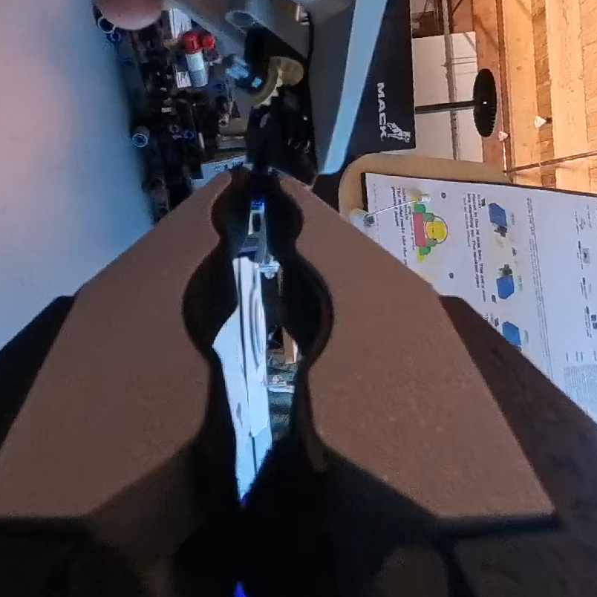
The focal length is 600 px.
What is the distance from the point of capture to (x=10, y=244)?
0.534 feet

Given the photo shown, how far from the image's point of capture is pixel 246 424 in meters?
0.572

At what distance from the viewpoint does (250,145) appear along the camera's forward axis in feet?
0.499

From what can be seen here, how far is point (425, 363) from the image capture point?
8.5 cm

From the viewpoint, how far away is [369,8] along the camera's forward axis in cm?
13.9
